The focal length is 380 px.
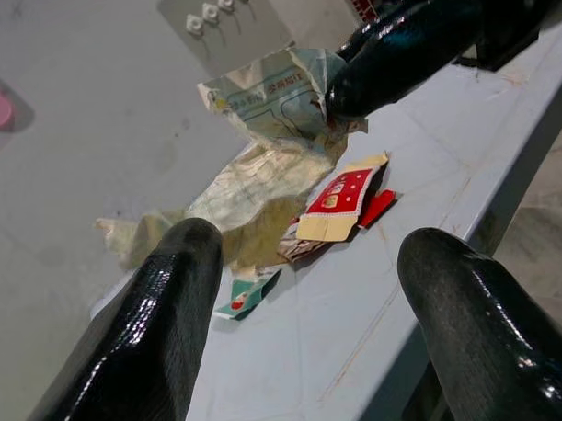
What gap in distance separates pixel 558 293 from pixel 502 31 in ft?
3.35

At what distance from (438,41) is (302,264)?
337mm

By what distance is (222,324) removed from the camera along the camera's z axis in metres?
0.47

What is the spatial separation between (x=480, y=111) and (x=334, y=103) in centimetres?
38.4

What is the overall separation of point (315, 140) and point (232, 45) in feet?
3.10

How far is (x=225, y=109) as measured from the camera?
0.16 m

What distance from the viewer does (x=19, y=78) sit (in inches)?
31.67

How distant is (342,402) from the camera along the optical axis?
284 mm

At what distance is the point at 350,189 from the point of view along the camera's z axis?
457mm

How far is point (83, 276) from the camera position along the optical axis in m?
0.87

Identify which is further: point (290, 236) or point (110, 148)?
point (110, 148)

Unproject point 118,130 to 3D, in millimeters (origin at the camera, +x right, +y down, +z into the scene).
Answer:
(-383, -189, 878)

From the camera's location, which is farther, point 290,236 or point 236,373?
point 290,236

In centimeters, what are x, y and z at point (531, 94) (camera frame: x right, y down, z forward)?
(28.3, -13.2, 41.9)

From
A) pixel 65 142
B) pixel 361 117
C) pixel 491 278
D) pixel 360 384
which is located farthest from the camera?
pixel 65 142

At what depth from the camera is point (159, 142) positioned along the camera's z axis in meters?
0.92

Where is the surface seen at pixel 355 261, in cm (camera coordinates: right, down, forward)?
(7.8, 5.4, 39.1)

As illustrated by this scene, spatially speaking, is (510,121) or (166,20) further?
(166,20)

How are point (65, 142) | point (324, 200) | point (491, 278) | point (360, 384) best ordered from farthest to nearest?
point (65, 142) > point (324, 200) > point (360, 384) > point (491, 278)

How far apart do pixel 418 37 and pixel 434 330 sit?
0.11 m

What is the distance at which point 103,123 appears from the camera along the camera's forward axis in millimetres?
865

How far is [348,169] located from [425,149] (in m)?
0.10

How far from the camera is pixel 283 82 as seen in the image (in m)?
0.15
